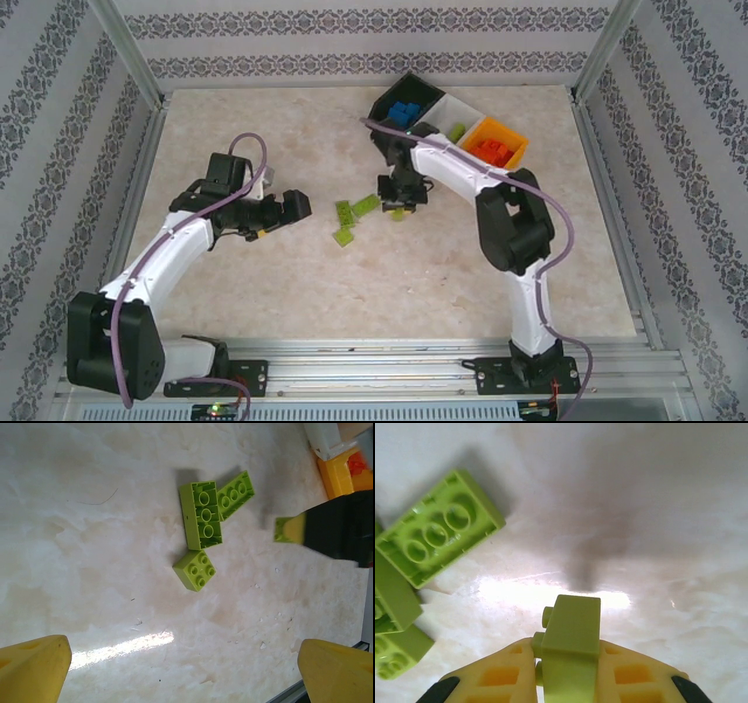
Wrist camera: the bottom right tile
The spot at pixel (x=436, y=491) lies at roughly 102 millimeters from the camera.
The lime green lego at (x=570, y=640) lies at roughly 78 millimeters from the camera.
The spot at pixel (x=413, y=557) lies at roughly 119 millimeters from the camera.
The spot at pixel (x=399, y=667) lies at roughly 147 millimeters from the camera.
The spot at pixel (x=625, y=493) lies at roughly 105 millimeters from the camera.
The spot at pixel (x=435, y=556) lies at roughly 120 millimeters from the camera.
